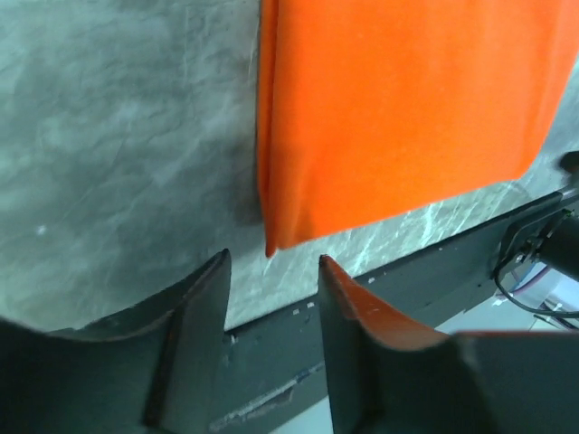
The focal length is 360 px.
[request] How far back from the lens is the point at (473, 44)? [m] Return JSON.
[reply] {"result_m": 0.16}
[request] Given 0.1 meters, is the point at (497, 164) nearer the camera than that? Return JSON.
[reply] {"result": false}
[request] Which of the point at (558, 73) and the point at (128, 42) is at the greater distance from the camera? Return JSON.
[reply] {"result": "point at (558, 73)"}
[request] Check which of the point at (79, 171) and the point at (466, 75) is farther from the camera. Return JSON.
[reply] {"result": "point at (466, 75)"}
[request] how far away is the point at (310, 179) from the camera in this shot
[m] Return JSON.
[reply] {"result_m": 0.15}
